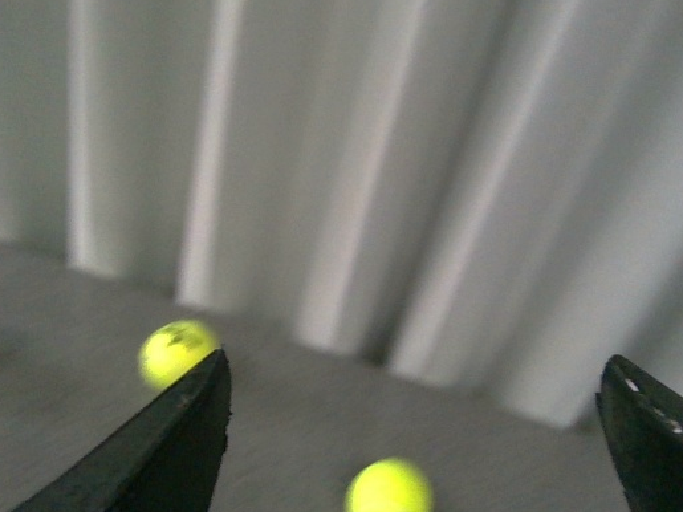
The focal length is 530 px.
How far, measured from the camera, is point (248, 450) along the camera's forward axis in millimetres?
507

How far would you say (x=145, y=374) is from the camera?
55.5 cm

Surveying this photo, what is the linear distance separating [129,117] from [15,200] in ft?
0.69

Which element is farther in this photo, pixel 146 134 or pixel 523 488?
pixel 146 134

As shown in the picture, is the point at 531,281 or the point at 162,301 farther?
the point at 162,301

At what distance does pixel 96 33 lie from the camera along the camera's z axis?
0.53m

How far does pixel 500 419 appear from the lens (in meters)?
0.63

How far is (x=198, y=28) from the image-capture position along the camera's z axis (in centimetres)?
53.7

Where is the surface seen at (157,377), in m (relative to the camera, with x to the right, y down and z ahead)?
(-0.177, 0.117, 0.516)

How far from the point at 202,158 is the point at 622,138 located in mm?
429

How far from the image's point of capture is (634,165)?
0.51 meters

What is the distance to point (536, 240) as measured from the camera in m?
0.57

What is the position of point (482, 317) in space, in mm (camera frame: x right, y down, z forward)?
(164, 72, 609)

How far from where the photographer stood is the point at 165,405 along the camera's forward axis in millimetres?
84

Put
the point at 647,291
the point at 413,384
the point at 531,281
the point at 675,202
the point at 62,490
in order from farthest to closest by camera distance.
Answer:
the point at 413,384
the point at 531,281
the point at 647,291
the point at 675,202
the point at 62,490

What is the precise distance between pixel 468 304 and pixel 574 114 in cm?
22.8

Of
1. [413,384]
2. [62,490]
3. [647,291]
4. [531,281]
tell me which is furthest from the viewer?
[413,384]

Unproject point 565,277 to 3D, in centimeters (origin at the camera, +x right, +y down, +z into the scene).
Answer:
(25.1, 2.5, 57.9)

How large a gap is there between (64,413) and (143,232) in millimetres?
252

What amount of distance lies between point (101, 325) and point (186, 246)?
0.13 m

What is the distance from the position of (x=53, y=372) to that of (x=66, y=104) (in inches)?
11.50

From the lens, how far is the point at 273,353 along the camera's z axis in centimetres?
63.2
